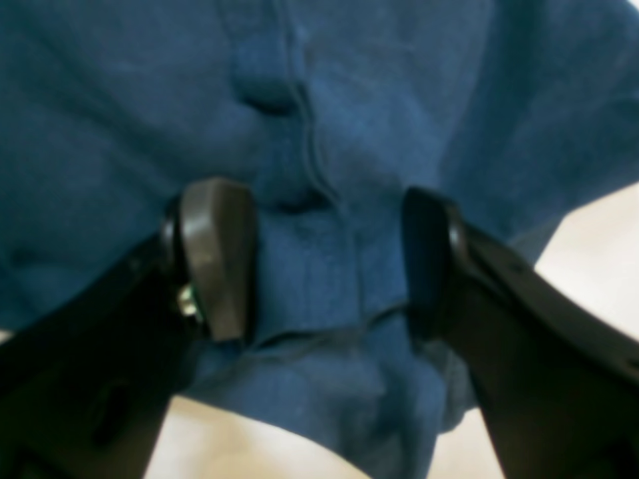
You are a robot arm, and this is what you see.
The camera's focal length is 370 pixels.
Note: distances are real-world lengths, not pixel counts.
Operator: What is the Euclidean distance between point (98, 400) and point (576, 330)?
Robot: 8.2 centimetres
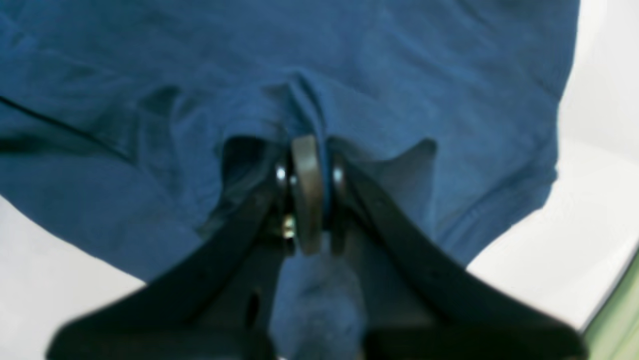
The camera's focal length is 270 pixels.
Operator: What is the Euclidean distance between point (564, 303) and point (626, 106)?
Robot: 16.2 centimetres
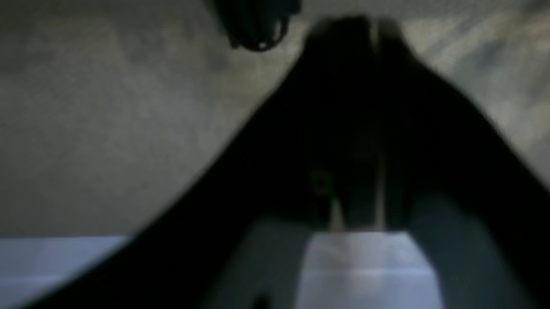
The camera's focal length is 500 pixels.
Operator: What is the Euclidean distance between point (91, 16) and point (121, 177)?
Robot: 34.3 centimetres
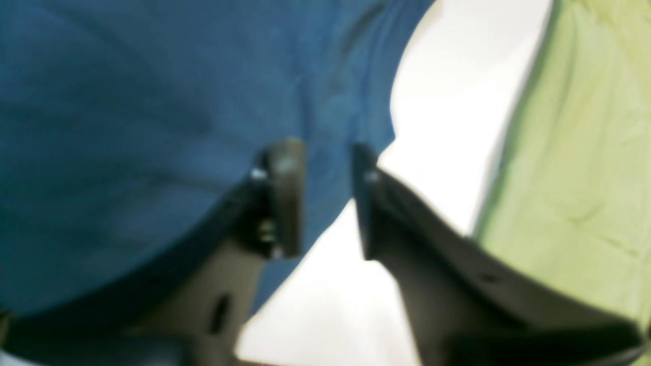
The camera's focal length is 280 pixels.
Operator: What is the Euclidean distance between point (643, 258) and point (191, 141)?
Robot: 56.0 centimetres
